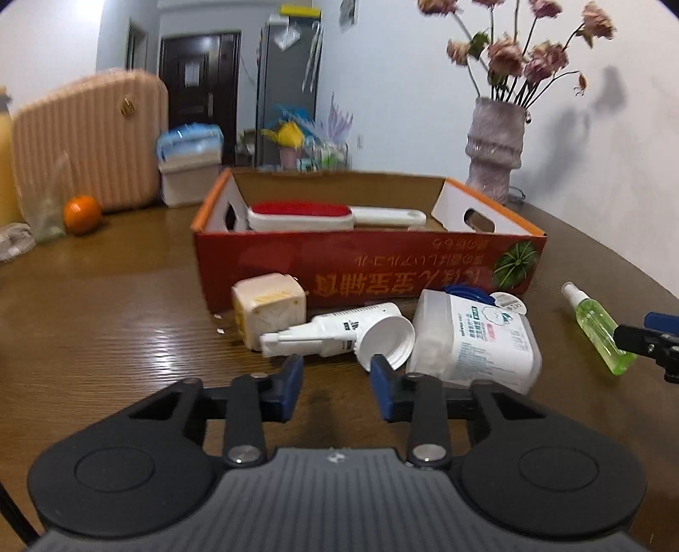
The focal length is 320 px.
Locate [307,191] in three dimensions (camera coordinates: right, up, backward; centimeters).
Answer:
(-4.2, 12.5, -42.2)

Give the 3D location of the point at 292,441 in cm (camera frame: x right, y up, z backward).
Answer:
(-2.4, -8.5, -15.3)

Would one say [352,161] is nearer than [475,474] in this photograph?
No

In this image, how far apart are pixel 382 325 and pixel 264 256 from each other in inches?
3.76

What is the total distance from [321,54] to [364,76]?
3.711ft

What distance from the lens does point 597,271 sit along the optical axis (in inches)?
15.25

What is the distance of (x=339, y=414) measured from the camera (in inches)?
6.75

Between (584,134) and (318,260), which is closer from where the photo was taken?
(318,260)

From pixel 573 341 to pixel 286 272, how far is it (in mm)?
270

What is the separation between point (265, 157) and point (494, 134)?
268.0cm

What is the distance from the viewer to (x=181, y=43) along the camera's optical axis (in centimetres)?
308.6

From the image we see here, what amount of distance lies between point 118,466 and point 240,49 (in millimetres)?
4937

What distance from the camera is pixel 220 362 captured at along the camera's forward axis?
0.646 feet

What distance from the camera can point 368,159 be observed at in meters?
1.772

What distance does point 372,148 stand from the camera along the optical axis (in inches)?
66.90

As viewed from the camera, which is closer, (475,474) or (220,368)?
(475,474)

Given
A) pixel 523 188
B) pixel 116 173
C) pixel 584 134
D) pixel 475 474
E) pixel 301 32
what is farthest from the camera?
pixel 301 32

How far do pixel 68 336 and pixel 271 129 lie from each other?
2.841 metres

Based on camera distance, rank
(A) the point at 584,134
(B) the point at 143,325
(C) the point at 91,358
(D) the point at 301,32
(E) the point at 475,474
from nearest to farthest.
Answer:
1. (E) the point at 475,474
2. (C) the point at 91,358
3. (B) the point at 143,325
4. (A) the point at 584,134
5. (D) the point at 301,32

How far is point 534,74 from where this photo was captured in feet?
1.402

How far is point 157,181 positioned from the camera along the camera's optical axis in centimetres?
43.4

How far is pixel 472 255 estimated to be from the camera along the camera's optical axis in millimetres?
258

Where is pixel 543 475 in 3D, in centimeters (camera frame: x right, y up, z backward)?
(4.1, -3.8, -4.4)
